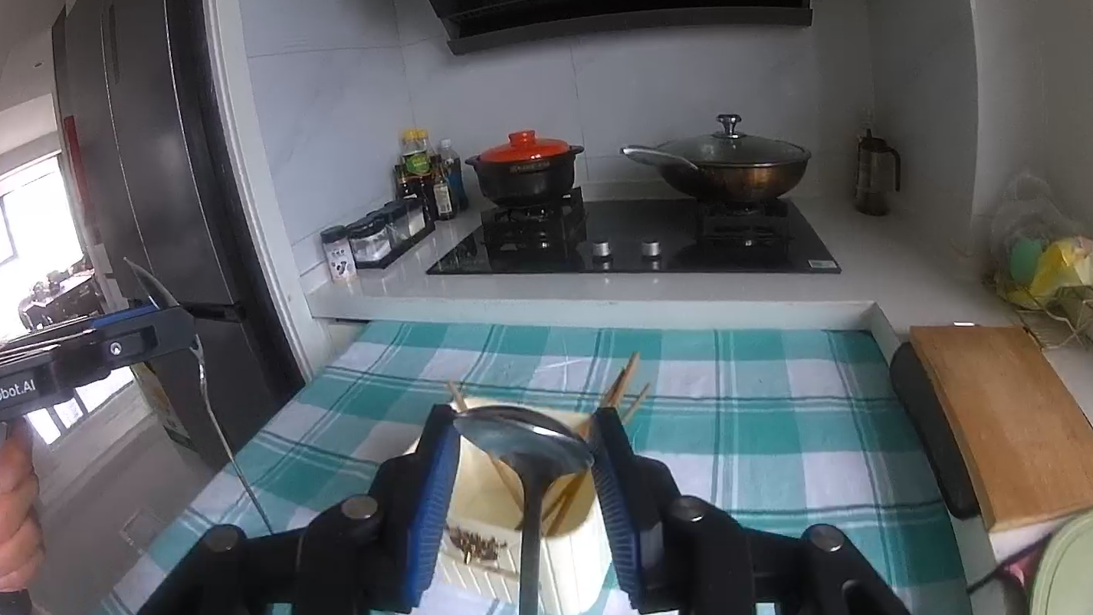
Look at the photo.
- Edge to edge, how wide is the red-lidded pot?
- My estimate is 21.8 cm.
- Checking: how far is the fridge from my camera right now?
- Around 94.4 cm.
